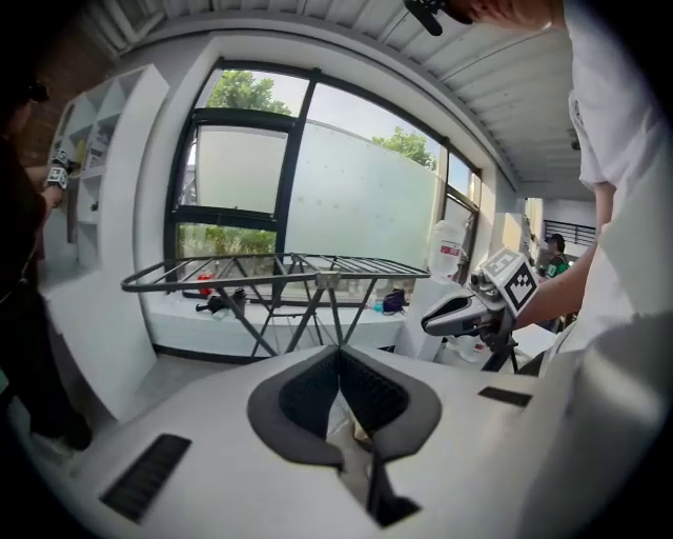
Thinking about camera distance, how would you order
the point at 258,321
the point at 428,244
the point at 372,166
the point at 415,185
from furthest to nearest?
the point at 428,244 > the point at 415,185 > the point at 372,166 > the point at 258,321

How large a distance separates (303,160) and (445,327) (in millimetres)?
1412

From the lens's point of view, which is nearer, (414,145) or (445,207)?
(414,145)

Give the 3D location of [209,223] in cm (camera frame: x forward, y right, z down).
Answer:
(97.0, -94.5, -34.1)

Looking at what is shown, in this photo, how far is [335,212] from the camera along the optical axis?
1325 millimetres

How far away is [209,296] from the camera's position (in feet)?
3.485

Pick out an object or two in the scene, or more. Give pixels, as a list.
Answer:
- tall window [315,179]

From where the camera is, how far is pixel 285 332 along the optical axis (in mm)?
1067

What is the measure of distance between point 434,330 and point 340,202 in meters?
1.295

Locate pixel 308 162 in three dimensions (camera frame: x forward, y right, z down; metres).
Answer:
(1.145, -0.232, -0.876)

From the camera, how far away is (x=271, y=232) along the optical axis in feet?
3.950

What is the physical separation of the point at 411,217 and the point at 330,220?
0.916 m

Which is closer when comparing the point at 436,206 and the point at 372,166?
the point at 372,166

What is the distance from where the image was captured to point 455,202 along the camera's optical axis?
1.753m

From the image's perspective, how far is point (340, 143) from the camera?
1172mm

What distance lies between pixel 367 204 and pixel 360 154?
47.7 cm

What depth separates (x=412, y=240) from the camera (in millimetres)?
1667

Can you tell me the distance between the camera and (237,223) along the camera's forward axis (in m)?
1.042
